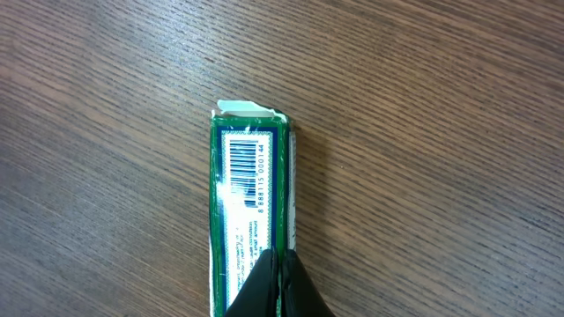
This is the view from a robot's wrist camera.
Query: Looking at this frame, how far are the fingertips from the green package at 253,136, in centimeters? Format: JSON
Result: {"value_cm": 4.3}
